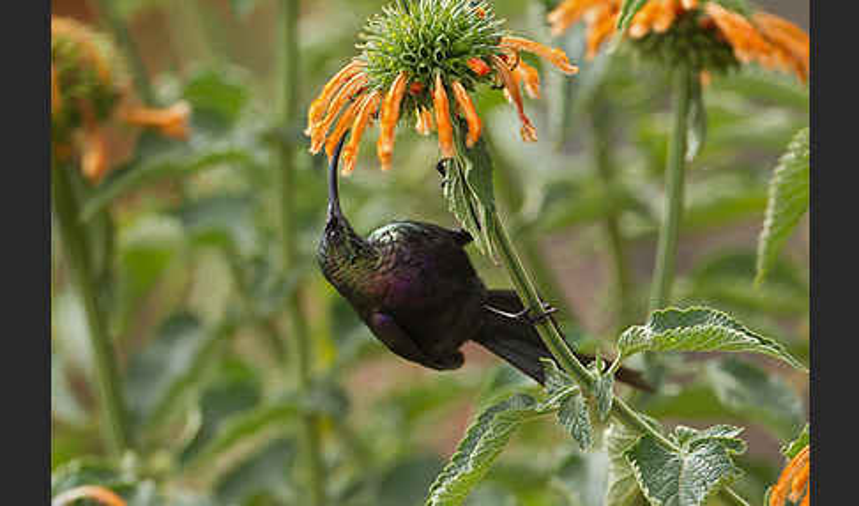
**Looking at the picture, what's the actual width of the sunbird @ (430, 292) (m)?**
Maybe 0.042m.

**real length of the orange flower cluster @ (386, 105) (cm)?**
Probably 8.2cm.

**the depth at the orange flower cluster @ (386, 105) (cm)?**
That's 50.6cm.

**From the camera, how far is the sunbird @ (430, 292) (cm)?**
Estimated at 52.2cm.

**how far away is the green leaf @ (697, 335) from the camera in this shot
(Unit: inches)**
Its depth is about 20.2in.

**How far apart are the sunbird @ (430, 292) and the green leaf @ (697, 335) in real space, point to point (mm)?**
The distance is about 80mm.

